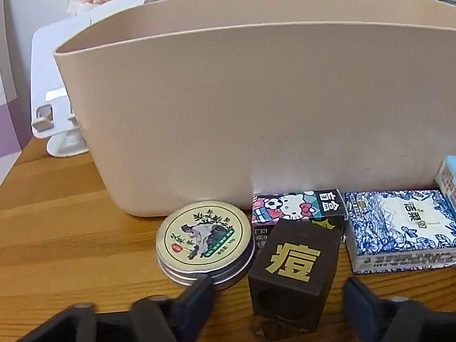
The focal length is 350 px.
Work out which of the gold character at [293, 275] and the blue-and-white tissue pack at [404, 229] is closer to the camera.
the gold character
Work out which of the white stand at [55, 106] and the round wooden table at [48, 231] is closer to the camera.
the round wooden table
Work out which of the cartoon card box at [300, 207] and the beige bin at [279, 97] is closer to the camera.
the beige bin
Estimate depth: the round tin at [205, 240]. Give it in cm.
17.8 cm
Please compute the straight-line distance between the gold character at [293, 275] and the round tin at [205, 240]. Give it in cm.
5.6 cm
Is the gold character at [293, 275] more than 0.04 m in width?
no
